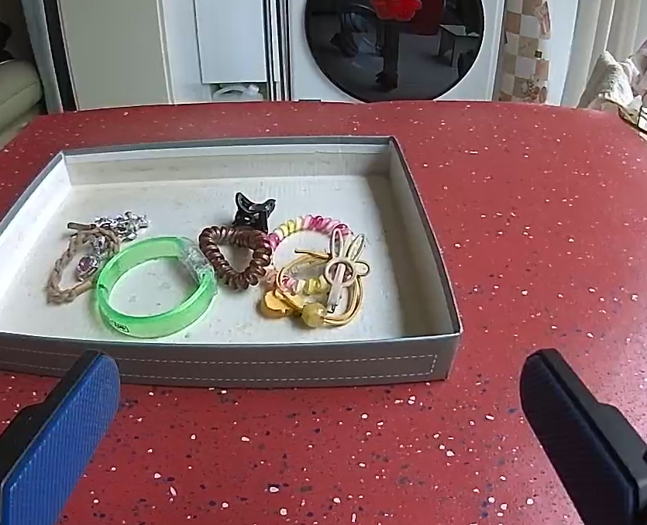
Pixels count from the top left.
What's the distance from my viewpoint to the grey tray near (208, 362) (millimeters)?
Approximately 218 millimeters.
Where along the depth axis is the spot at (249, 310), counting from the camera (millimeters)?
Somewhere near 272 millimeters.
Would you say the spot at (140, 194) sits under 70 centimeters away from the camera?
Yep
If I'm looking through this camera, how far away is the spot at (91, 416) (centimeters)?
Around 9 centimeters.
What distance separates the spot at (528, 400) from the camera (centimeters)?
10 centimeters, roughly.
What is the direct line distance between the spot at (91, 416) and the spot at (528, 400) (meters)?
My estimate is 0.09 meters.
